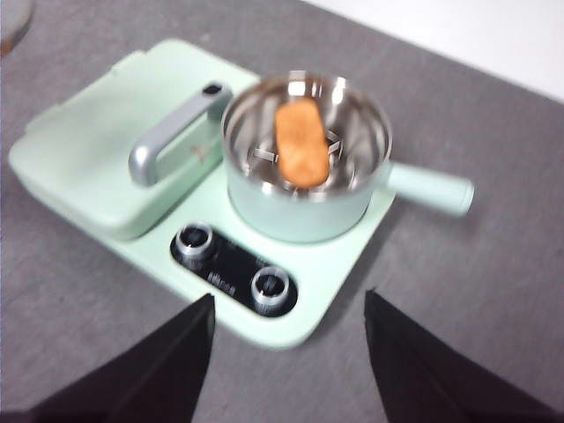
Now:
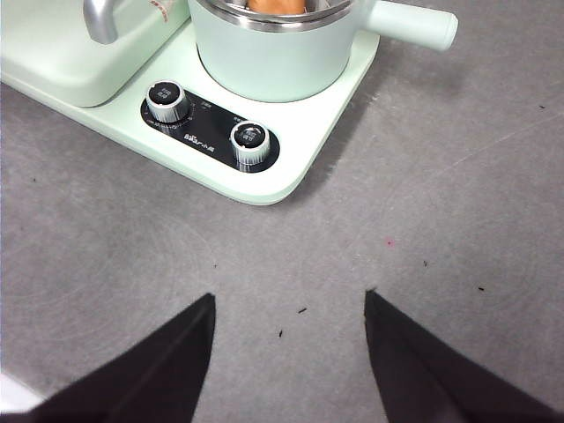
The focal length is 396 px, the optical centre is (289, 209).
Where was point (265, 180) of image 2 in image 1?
[282, 326]
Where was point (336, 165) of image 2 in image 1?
[352, 300]
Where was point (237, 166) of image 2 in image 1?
[256, 309]
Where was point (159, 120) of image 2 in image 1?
[186, 257]
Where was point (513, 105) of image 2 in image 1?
[530, 248]
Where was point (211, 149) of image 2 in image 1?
[233, 289]
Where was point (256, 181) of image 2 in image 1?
[273, 326]
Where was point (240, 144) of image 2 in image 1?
[260, 291]
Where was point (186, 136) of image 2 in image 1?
[210, 273]
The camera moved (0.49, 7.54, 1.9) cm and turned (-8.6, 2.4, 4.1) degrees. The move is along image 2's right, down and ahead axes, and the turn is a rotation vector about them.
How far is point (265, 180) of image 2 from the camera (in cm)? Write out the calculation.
Same point in image 1: (282, 326)
Lens distortion: small
Without the rotation = (282, 326) rotated by (8.6, -2.4, -4.1) degrees = (272, 265)
Disparity in y = 265 − 180 = 85 px
Pixels from centre = 265 − 209 = 56 px
Depth = (focal length × move down − pixels from centre × move ahead) ÷ disparity = (396 × 7.54 − 56 × 1.9) ÷ 85 = (2985.84 − 106.4) ÷ 85 = 2879.44 ÷ 85 = 33.9 cm
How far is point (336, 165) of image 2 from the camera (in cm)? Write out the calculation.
Same point in image 1: (352, 300)
Lens distortion: small
Without the rotation = (352, 300) rotated by (8.6, -2.4, -4.1) degrees = (338, 235)
Disparity in y = 235 − 165 = 70 px
Pixels from centre = 235 − 209 = 26 px
Depth = (focal length × move down − pixels from centre × move ahead) ÷ disparity = (396 × 7.54 − 26 × 1.9) ÷ 70 = (2985.84 − 49.4) ÷ 70 = 2936.44 ÷ 70 = 41.9 cm
